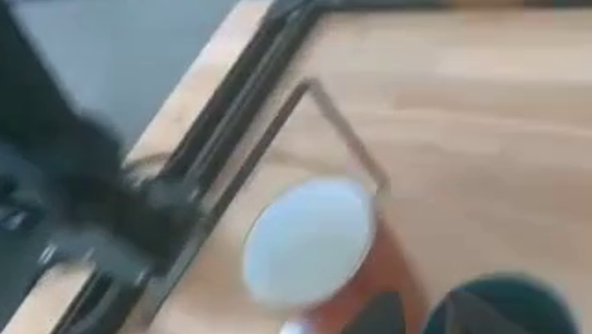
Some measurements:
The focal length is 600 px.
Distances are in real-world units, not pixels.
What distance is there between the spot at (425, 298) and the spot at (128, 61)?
2.800 m
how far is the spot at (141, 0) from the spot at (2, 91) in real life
3.039 m
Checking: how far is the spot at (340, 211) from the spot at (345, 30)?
0.456 m
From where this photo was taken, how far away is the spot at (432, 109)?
0.617 m
